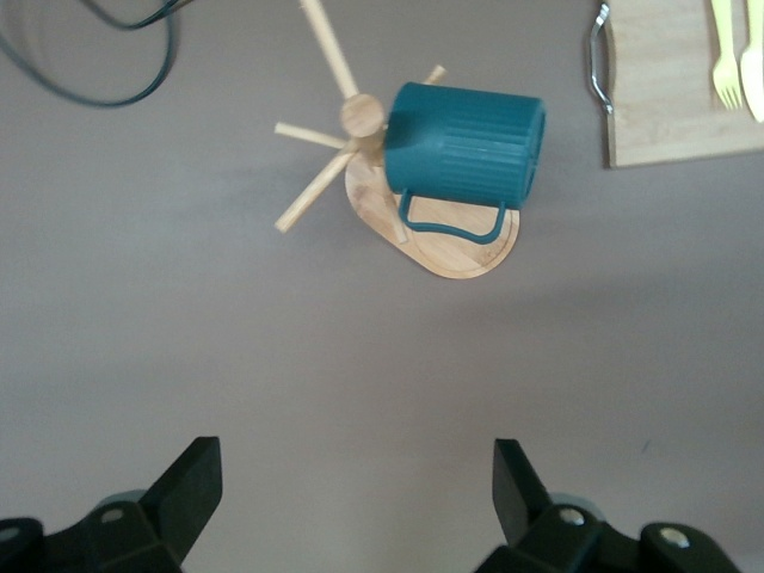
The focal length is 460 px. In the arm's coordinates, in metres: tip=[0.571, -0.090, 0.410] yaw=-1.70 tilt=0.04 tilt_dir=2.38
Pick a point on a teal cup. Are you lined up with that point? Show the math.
Teal cup: pixel (466, 146)
Spot straight below the gripper: (386, 299)
Gap right in the picture: about 0.061 m
Gap up in the picture: about 0.138 m
Picture right, in the arm's axes = (cos(yaw), sin(yaw)) = (cos(-1.70), sin(-1.70)) = (-0.129, -0.992)
Picture up, in the arm's axes = (-sin(yaw), cos(yaw)) = (0.992, -0.129)
Move = gap right * picture right + gap up * picture up = 0.061 * (-0.129, -0.992) + 0.138 * (0.992, -0.129) = (0.129, -0.078) m
Target = tip + move = (0.571, -0.090) + (0.129, -0.078) = (0.700, -0.168) m
Length of the move = sqrt(0.129^2 + (-0.078)^2) = 0.151 m
Lined up (within 0.02 m)? 0.151 >= 0.02, so no
